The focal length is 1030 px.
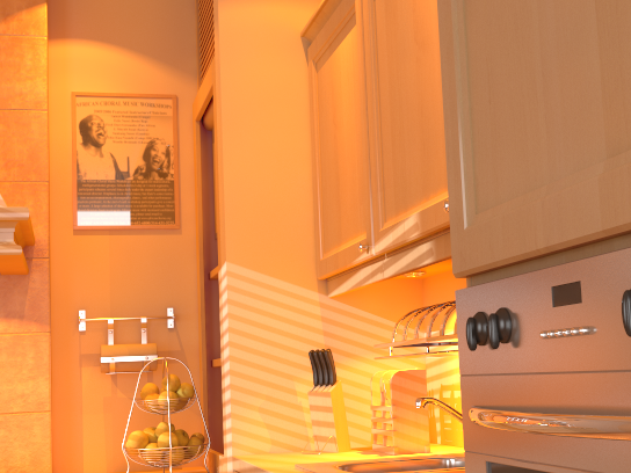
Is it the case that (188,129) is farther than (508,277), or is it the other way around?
(188,129)

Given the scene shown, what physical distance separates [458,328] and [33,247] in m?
2.46

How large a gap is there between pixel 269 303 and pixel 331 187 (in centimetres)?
39

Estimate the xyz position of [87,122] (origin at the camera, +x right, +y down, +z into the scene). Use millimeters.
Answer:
(-802, -403, 3673)

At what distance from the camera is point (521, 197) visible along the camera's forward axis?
106 cm

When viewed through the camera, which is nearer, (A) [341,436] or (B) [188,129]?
(A) [341,436]

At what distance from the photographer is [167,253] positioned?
12.1 feet

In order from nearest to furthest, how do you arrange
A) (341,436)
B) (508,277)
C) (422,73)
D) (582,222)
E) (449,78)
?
1. (582,222)
2. (508,277)
3. (449,78)
4. (422,73)
5. (341,436)

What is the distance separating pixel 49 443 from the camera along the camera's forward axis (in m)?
3.35

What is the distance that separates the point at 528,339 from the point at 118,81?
291cm

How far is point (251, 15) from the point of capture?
3.13 m

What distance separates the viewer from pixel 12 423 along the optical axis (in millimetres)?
3333

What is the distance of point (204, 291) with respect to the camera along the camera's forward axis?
362cm

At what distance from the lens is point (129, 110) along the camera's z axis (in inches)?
146

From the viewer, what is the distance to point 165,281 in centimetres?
366

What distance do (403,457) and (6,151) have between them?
1.77 meters

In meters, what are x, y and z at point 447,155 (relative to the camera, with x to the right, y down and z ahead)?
(0.16, -0.10, 1.25)

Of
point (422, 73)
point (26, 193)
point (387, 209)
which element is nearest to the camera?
point (422, 73)

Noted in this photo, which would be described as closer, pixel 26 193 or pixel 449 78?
pixel 449 78

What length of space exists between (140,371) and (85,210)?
681mm

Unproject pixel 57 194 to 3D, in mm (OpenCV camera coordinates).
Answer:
(-895, -147, 3617)

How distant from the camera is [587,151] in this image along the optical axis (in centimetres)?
93

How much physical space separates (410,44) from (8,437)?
1927mm
